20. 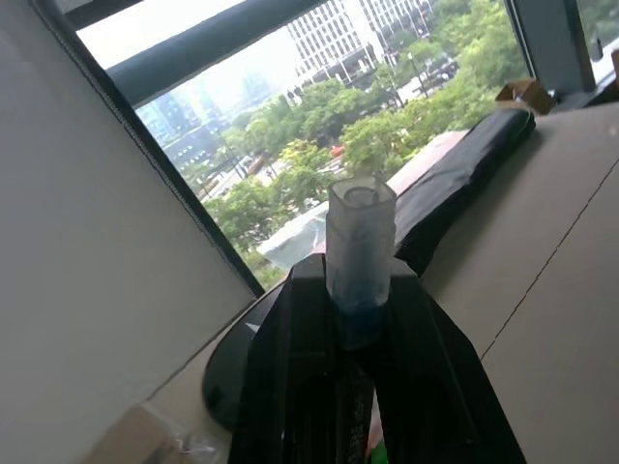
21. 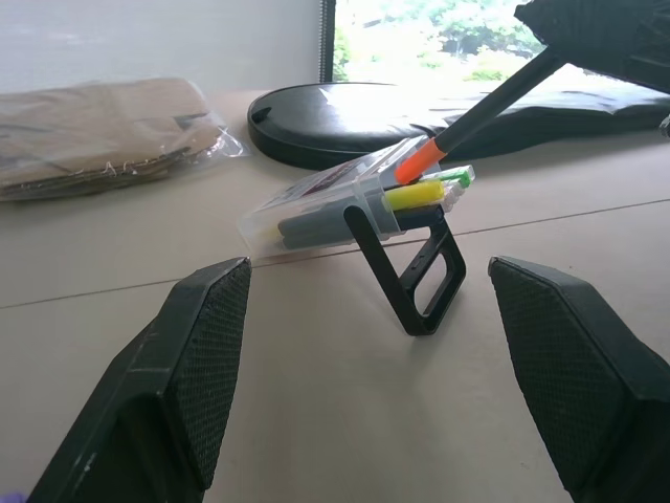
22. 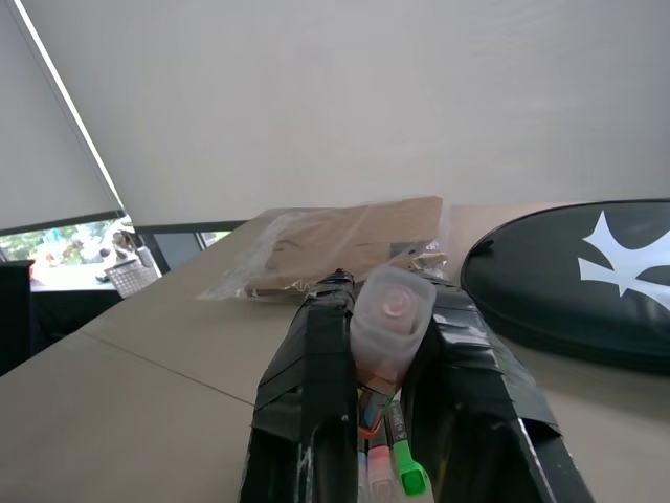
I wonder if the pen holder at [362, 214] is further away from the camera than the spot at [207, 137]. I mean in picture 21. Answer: no
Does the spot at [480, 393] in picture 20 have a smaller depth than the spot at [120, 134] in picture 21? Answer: yes
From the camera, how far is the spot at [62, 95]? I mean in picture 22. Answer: approx. 104.7 centimetres
